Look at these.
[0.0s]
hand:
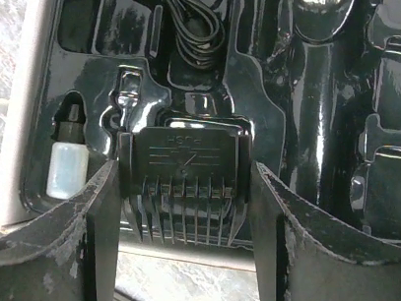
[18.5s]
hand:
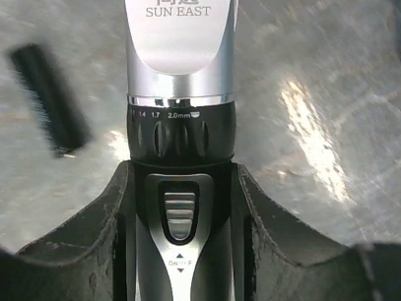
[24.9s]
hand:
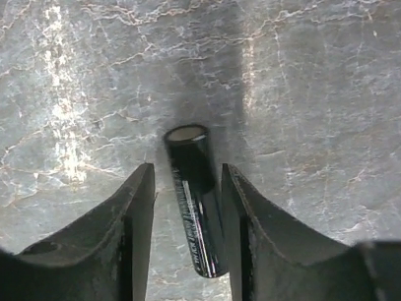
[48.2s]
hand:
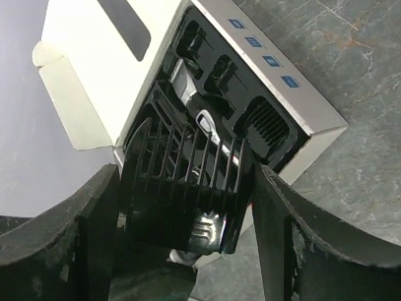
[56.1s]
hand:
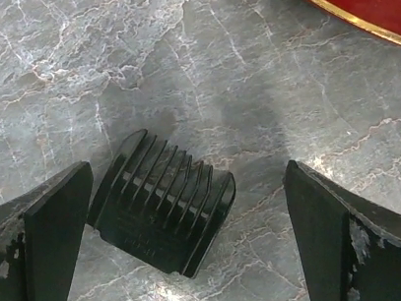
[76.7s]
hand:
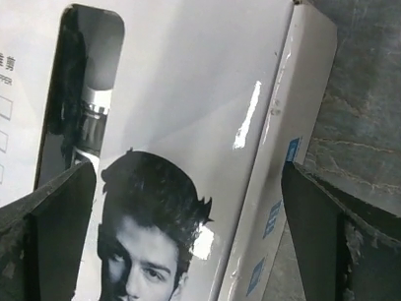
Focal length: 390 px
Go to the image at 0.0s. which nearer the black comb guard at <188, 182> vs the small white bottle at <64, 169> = the black comb guard
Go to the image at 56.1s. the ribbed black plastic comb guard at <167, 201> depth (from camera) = 0.146 m
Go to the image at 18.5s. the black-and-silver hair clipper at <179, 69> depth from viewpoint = 0.122 m
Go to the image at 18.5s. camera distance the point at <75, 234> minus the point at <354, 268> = 0.048 m
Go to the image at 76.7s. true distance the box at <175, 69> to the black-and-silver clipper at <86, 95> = 0.055 m
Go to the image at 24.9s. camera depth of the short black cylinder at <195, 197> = 0.147 m
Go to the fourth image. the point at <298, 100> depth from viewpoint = 0.335 m
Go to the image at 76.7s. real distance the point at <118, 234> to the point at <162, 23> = 0.097 m
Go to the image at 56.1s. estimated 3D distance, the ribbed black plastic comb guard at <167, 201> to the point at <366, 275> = 0.078 m
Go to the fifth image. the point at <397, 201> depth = 0.154 m
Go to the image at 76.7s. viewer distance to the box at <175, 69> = 0.155 m
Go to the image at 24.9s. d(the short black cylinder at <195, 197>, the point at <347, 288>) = 0.108 m
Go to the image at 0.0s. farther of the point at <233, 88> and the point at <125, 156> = the point at <233, 88>
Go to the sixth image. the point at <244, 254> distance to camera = 0.153 m
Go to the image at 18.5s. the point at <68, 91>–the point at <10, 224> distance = 0.094 m
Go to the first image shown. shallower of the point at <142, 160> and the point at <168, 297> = the point at <142, 160>
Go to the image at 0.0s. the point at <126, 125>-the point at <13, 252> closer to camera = the point at <13, 252>
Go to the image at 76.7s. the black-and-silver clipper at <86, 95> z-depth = 0.186 m
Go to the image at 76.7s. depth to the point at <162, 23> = 0.157 m
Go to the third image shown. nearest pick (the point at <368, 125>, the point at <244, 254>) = the point at <244, 254>
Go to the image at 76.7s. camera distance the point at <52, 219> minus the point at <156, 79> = -0.054 m
